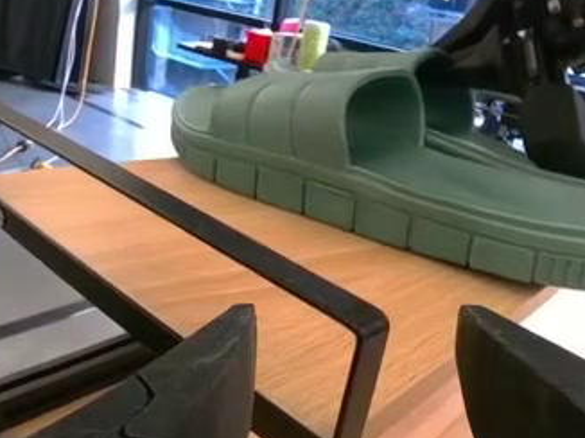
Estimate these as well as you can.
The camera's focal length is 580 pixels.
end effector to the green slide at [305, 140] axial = 0.133 metres
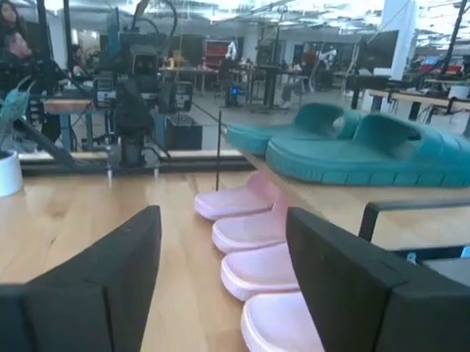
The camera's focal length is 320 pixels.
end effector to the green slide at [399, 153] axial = 0.232 metres
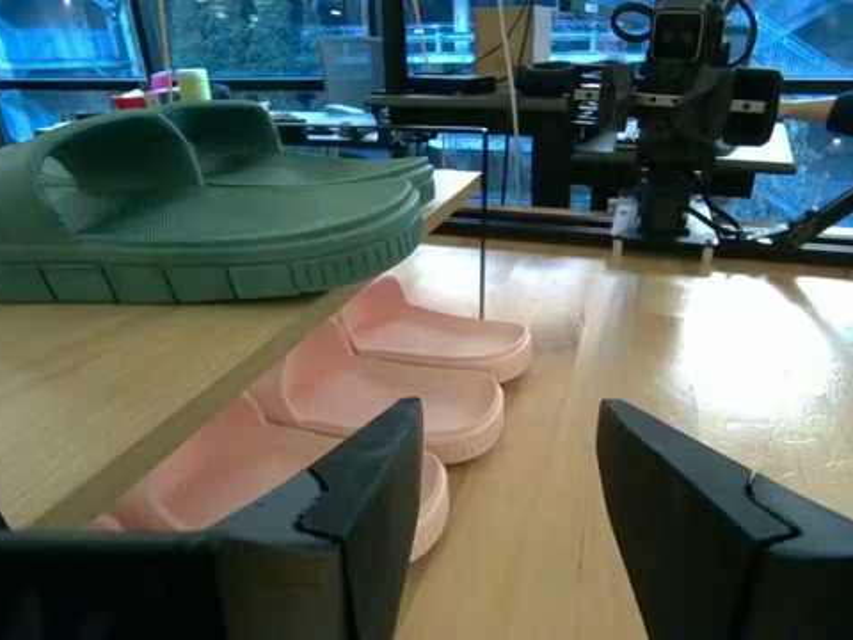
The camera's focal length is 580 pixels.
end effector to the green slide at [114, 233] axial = 0.118 metres
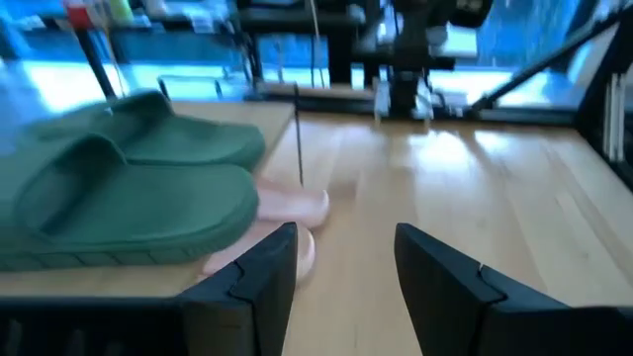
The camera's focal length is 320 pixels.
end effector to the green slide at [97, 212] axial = 0.108 metres
